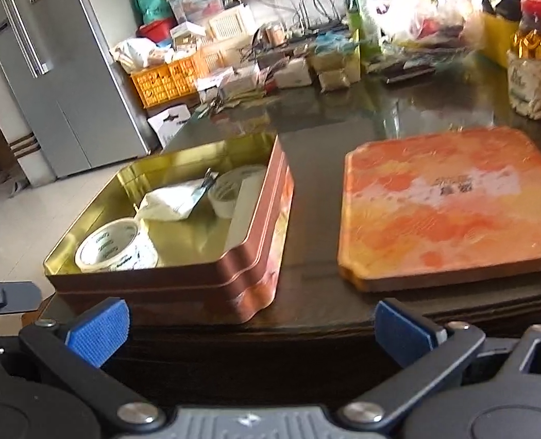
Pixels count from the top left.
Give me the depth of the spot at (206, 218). 51.8 cm or so.
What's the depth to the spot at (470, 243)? It's 31.8 cm away.
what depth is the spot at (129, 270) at Its depth is about 32.8 cm.
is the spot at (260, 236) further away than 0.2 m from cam Yes
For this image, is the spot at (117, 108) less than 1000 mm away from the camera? No
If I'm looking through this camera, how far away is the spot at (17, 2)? I'd say 178.6 cm.
